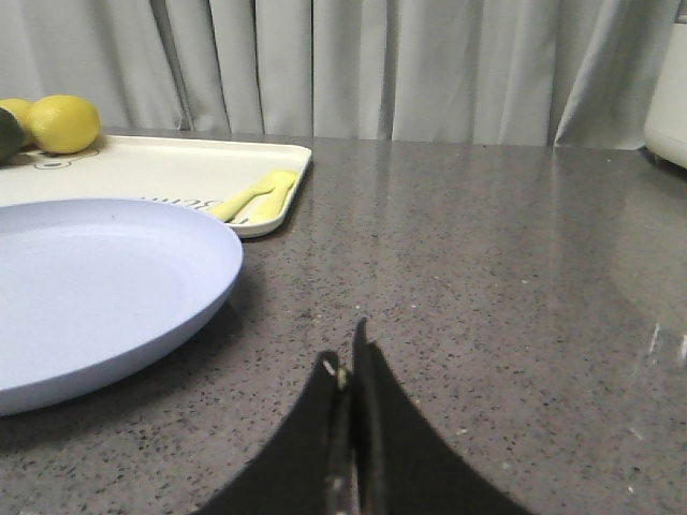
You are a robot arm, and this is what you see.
**Question:** Depth to the small yellow utensil seen at (x=249, y=195), please. Answer in a sentence.
**Answer:** I'd estimate 49.1 cm.

**Question:** Given the spot at pixel (x=365, y=484) and the spot at pixel (x=60, y=229), return the one closer to the camera. Answer in a sentence.
**Answer:** The closer one is the spot at pixel (x=365, y=484).

**Question:** Check whether the spot at pixel (x=225, y=283) lies at a greater depth than the spot at pixel (x=136, y=407).
**Answer:** yes

**Question:** Looking at this photo, what's the depth of the spot at pixel (x=220, y=406)? Tell me briefly.
**Answer:** Roughly 24.0 cm.

**Question:** In this picture, how far from the camera is the spot at pixel (x=125, y=302)? Tell me briefly.
**Answer:** 31.3 cm from the camera.

**Question:** how far away is the small yellow utensil seen at (x=249, y=195) from the spot at pixel (x=60, y=229)
Answer in a sentence.
**Answer:** My estimate is 16.3 cm.

